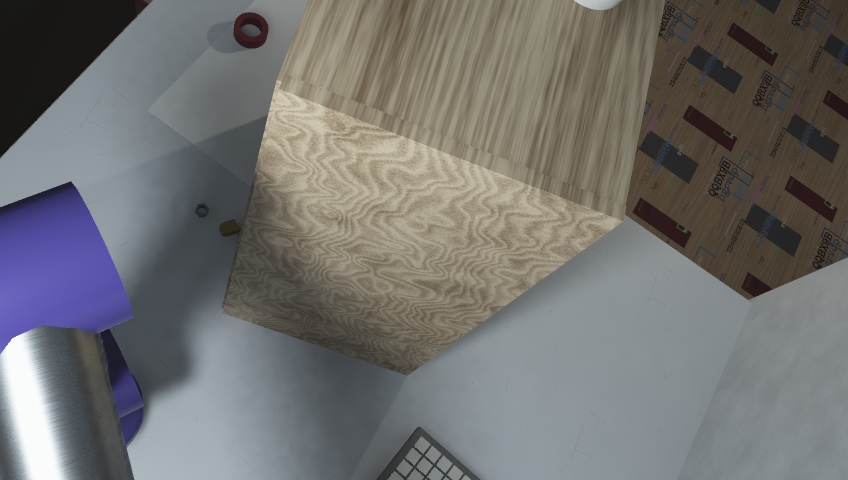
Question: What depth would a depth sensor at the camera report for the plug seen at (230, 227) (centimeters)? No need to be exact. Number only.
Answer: 117

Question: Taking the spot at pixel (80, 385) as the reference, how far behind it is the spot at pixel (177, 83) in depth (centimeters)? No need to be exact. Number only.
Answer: 70

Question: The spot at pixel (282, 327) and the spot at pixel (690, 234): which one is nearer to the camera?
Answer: spot at pixel (282, 327)

